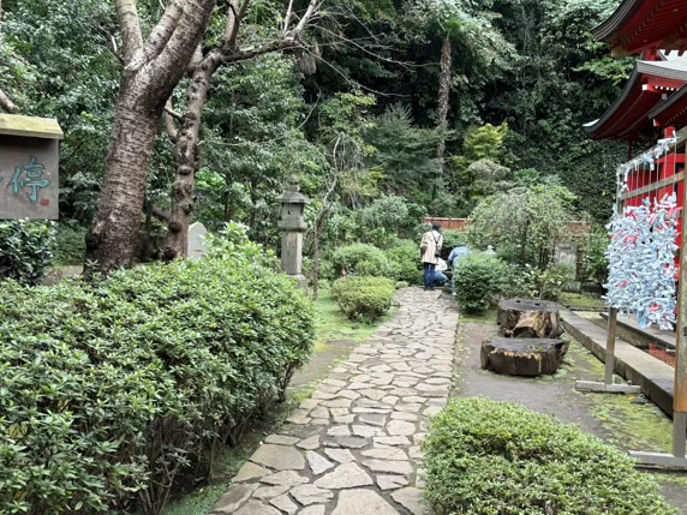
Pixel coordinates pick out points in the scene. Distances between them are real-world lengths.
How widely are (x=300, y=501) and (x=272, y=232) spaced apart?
376 inches

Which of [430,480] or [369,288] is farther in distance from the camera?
[369,288]

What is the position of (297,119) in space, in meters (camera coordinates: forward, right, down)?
(15.24, -1.34, -4.00)

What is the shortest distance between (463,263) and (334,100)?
10.1m

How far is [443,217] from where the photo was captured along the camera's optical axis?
67.5ft

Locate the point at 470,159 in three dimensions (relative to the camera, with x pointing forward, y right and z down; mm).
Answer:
(22868, 5551, -4299)

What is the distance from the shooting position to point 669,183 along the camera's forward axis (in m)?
3.96

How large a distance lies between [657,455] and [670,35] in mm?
4831

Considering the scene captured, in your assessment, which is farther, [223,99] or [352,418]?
[223,99]

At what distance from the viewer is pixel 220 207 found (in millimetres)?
11171

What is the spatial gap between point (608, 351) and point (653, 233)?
6.32 feet

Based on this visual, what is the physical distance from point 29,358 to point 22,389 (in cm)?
26

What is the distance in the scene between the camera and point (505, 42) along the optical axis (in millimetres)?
21746

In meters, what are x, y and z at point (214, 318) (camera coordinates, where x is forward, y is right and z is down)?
(3.21, -0.79, 0.38)

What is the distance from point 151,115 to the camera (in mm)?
4656

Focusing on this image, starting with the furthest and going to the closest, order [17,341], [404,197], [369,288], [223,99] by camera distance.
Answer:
1. [404,197]
2. [223,99]
3. [369,288]
4. [17,341]

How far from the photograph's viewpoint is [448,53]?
21789 millimetres

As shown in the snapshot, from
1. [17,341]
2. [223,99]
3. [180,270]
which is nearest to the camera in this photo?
[17,341]

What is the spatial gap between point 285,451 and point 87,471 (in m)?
1.90

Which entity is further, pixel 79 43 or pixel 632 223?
pixel 79 43

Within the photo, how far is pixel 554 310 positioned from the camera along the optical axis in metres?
7.86

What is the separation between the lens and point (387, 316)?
981cm

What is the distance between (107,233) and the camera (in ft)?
14.9
